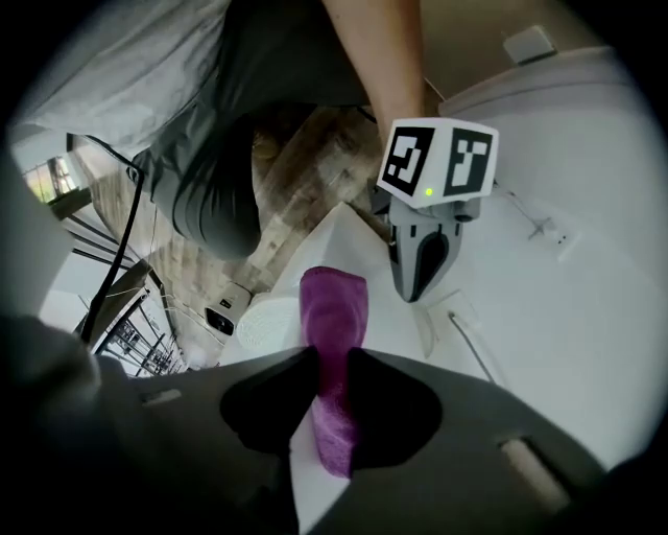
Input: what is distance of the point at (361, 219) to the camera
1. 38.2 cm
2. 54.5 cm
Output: 2
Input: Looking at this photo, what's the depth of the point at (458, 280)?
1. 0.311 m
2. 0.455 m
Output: 1
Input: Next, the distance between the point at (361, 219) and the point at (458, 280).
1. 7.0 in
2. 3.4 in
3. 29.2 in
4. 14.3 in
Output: 4
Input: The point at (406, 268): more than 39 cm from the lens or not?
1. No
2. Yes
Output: 1
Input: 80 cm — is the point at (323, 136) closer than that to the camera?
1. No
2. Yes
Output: 2
